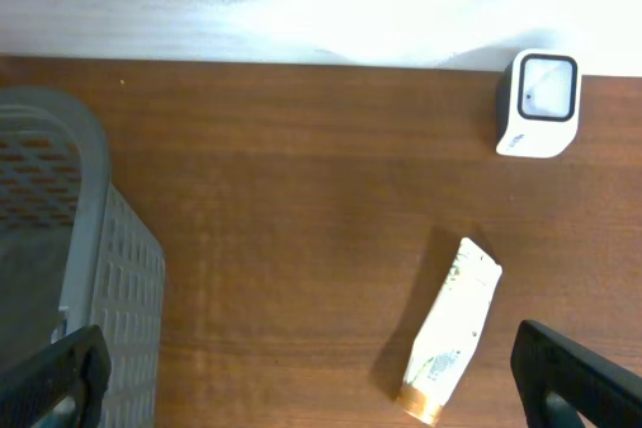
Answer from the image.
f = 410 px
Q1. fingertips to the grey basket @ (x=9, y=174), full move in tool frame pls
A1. Left: 0.281 metres, then down: 0.071 metres, then forward: 0.278 metres.

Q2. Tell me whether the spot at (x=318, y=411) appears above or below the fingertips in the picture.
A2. Below.

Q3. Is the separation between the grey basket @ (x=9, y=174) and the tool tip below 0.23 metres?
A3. Nope.

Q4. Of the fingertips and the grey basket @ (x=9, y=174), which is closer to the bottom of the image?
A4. The fingertips.

